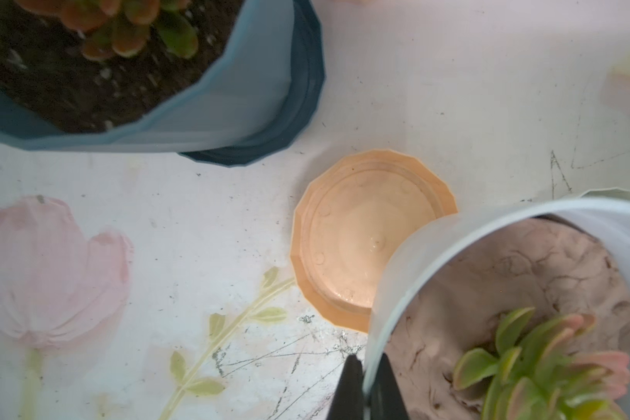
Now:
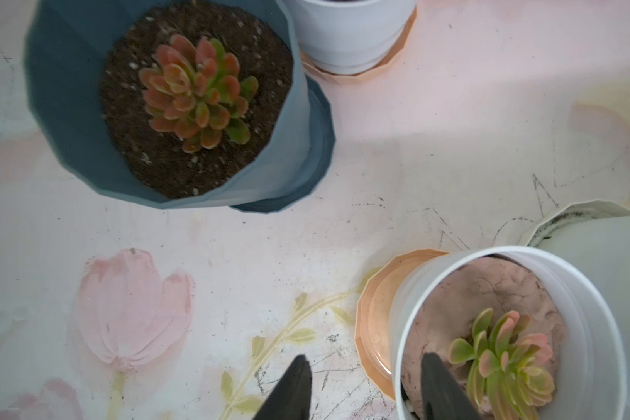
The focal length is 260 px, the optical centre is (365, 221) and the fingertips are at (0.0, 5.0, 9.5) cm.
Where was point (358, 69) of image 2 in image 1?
out of view
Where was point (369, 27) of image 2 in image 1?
out of view
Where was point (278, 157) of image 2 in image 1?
[241, 84]
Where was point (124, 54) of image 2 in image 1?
out of view
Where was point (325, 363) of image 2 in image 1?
[296, 345]
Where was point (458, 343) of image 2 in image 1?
[473, 356]
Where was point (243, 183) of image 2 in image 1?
[183, 117]
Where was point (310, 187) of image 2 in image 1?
[289, 137]
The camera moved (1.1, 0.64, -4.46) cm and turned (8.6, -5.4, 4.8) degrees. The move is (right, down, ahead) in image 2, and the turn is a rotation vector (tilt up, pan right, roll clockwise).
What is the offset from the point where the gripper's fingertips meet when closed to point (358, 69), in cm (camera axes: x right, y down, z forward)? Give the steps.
In image 1: out of view, so can't triangulate
Depth by eye ≈ 24.1 cm
Right of the camera ≈ -0.7 cm
Down from the camera ≈ -13.2 cm
From the fingertips = (right, down, depth) - fingertips = (-0.7, -13.2, 24.1) - (0.0, 5.0, 9.5) = (-0.7, -18.2, 14.6) cm
Between the fingers? no
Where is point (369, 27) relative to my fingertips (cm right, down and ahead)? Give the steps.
In image 1: out of view, so can't triangulate
Depth by eye ≈ 17.4 cm
Right of the camera ≈ 0.3 cm
Down from the camera ≈ -12.2 cm
From the fingertips = (right, down, depth) - fingertips = (0.3, -12.2, 17.4) - (0.0, 5.0, 9.5) = (0.3, -17.2, 7.9) cm
Between the fingers? no
